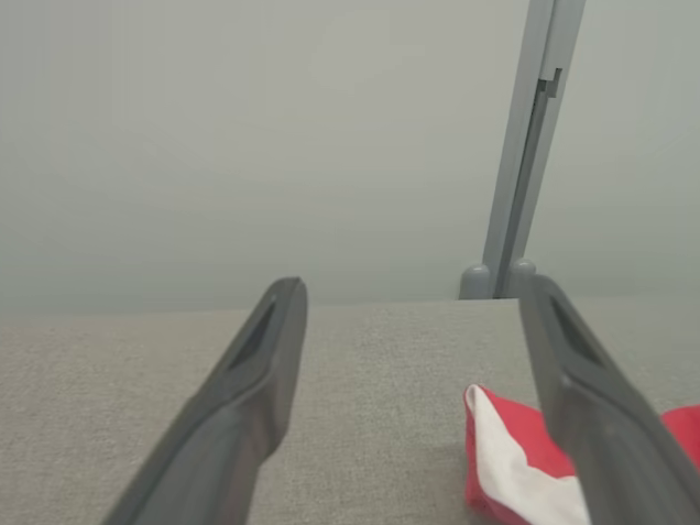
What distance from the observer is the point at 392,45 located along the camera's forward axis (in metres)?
0.580

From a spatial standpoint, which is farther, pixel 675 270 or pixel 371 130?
pixel 675 270

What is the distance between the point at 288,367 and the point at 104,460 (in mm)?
227

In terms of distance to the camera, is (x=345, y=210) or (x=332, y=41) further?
(x=345, y=210)

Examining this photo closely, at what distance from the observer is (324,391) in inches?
12.75

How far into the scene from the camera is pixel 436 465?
0.894ft

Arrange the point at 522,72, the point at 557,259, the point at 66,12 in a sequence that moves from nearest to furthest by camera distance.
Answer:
the point at 66,12, the point at 522,72, the point at 557,259

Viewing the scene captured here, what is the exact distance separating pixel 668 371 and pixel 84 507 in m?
0.350

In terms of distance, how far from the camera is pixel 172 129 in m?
0.598

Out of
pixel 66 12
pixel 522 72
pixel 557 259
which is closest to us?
pixel 66 12

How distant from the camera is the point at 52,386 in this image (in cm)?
32.9

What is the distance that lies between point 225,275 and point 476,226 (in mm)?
324

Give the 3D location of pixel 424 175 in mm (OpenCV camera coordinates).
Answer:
(93, -107, 656)

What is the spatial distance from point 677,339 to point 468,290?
36.6 cm

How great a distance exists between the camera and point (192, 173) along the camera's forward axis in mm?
624

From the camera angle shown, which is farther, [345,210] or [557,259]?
[557,259]

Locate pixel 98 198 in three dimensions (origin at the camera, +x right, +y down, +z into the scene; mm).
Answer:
(-270, -70, 626)

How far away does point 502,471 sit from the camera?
0.200m

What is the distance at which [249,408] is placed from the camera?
0.080 m

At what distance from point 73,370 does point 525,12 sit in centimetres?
54.9

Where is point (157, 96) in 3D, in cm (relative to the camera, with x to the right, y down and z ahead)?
(-19.4, -17.1, 58.1)

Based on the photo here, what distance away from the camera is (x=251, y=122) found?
0.605 m

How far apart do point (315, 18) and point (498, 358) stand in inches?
15.75
